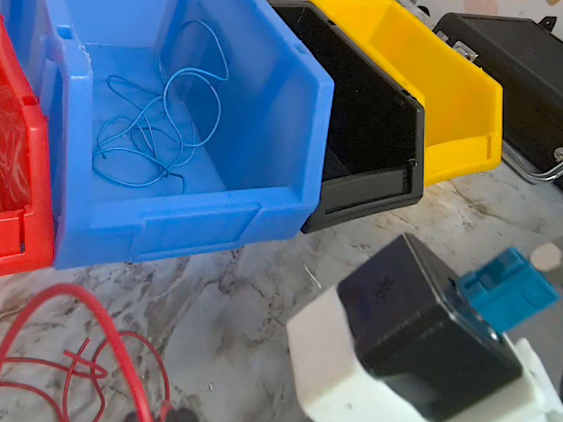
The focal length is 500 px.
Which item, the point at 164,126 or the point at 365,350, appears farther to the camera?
the point at 164,126

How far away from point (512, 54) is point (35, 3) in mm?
521

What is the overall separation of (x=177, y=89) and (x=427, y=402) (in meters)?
0.319

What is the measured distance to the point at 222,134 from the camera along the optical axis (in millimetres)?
359

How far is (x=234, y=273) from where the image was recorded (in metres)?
0.318

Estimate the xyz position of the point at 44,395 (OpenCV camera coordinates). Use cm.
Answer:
(-10.9, 7.9, 22.0)

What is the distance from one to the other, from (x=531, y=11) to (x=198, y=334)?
0.700 meters

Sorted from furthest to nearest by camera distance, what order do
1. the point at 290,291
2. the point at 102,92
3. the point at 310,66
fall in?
the point at 102,92 > the point at 290,291 > the point at 310,66

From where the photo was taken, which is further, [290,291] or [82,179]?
[290,291]

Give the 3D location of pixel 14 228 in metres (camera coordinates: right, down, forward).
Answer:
(-0.126, 0.009, 0.217)

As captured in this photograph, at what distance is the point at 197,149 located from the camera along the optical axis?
0.374m

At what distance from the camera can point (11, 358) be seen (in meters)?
0.223

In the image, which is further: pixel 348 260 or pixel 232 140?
pixel 348 260

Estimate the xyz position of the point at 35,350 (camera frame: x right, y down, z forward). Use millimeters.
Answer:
(-119, 64, 230)

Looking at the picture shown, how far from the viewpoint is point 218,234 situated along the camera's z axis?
0.927 ft

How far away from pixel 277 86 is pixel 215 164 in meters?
0.084

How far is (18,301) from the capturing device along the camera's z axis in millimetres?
239

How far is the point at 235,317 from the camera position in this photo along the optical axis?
0.982ft

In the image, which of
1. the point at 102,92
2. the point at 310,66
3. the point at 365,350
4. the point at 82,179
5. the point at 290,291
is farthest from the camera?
the point at 102,92

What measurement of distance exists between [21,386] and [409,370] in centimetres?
17.1

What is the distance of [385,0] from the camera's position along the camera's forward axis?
1.706ft

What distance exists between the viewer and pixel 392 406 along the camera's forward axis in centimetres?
14.0

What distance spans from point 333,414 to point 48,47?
187 millimetres
